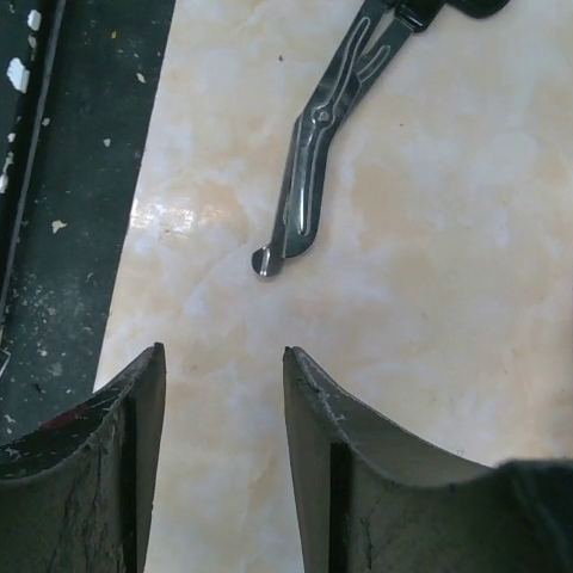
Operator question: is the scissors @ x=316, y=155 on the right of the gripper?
Yep.
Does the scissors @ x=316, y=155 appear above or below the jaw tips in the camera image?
Above.
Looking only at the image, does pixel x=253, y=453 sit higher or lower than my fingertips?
Lower.
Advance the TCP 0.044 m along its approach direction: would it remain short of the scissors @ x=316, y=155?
Yep.
